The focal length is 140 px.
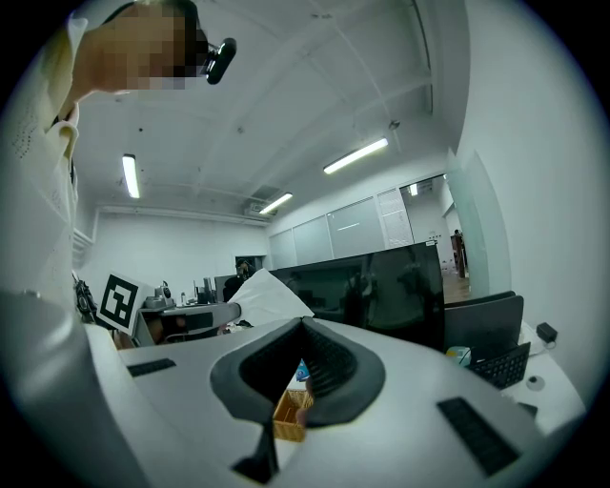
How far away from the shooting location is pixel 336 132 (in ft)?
7.43

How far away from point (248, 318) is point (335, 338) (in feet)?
0.54

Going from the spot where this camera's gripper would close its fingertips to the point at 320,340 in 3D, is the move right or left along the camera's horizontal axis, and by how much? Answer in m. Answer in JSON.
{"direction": "right", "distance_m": 0.017}

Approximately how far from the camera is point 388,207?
246.0cm

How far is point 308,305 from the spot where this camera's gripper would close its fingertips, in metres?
0.46

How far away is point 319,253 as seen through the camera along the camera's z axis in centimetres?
343.6

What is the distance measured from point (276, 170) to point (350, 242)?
2.33 m

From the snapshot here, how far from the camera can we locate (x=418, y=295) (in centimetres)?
30.1

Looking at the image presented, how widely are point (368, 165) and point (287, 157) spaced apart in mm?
1718

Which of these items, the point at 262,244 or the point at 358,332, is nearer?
the point at 358,332

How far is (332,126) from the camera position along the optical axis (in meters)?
2.12

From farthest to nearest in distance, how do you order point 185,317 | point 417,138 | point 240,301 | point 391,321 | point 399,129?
point 399,129 > point 417,138 > point 391,321 > point 240,301 > point 185,317

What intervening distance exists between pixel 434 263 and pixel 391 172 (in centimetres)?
288.1

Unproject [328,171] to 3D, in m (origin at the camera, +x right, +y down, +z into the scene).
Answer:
(0.431, -1.360, 2.417)

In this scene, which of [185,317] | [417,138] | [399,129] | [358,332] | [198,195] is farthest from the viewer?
[198,195]

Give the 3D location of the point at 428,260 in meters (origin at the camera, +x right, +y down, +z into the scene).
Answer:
(0.316, 0.038, 0.299)

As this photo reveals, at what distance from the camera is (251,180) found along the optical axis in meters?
3.25

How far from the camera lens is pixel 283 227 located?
4220 millimetres

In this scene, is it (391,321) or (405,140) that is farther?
(405,140)

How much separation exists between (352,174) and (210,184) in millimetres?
3319

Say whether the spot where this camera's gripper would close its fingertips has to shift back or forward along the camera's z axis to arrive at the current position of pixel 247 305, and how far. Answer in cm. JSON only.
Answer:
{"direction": "forward", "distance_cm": 9.2}

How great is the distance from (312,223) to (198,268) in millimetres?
3199

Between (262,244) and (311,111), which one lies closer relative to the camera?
(311,111)

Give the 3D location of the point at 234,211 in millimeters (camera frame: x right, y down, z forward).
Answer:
(-2116, -1054, 4046)

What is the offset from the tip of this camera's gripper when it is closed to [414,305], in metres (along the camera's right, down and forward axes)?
(0.292, 0.102, 0.198)

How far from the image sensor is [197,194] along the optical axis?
3.13m

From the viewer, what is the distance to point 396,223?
2.37 m
